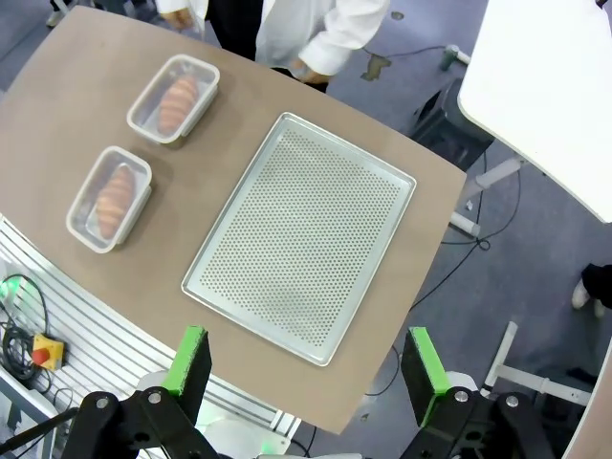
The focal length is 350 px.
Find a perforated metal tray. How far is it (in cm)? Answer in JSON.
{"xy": [301, 232], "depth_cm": 64.7}
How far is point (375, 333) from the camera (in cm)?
62.8
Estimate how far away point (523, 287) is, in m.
1.602
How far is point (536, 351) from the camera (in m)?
1.556
